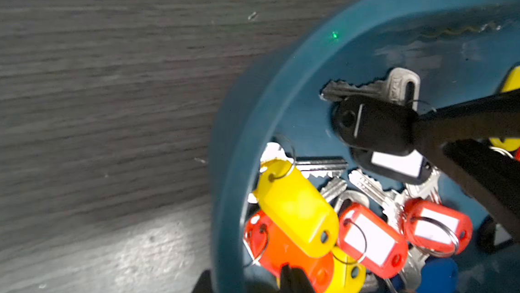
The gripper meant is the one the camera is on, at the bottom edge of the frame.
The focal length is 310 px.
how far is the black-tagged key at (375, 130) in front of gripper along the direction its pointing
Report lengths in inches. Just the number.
1.8
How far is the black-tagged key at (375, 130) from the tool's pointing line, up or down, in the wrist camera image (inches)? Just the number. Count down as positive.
-1.1
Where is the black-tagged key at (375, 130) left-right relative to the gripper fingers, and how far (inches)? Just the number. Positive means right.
2.1
